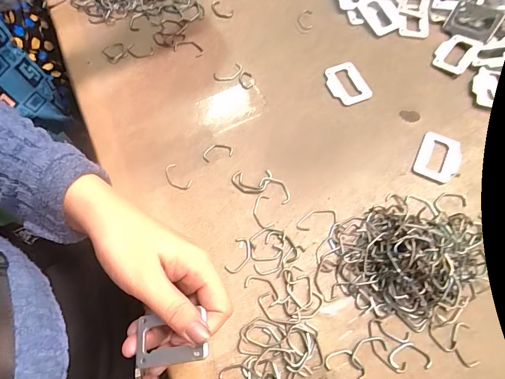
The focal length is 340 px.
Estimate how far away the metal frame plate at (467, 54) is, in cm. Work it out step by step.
Opposite edges: (436, 48), (473, 61)
True size ≈ 4.4 cm
Size in pixels = √((473 - 436)² + (61 - 48)²) = 39 px
Depth = focal length × true size / size in pixels = 340 × 4.4 / 39 = 38.4 cm
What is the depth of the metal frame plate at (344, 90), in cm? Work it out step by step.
Opposite edges: (333, 65), (358, 103)
True size ≈ 5.0 cm
Size in pixels = √((358 - 333)² + (103 - 65)²) = 45 px
Depth = focal length × true size / size in pixels = 340 × 5.0 / 45 = 37.8 cm
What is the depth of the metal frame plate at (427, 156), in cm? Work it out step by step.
Opposite edges: (447, 137), (430, 180)
True size ≈ 4.7 cm
Size in pixels = √((447 - 430)² + (180 - 137)²) = 46 px
Depth = focal length × true size / size in pixels = 340 × 4.7 / 46 = 34.7 cm
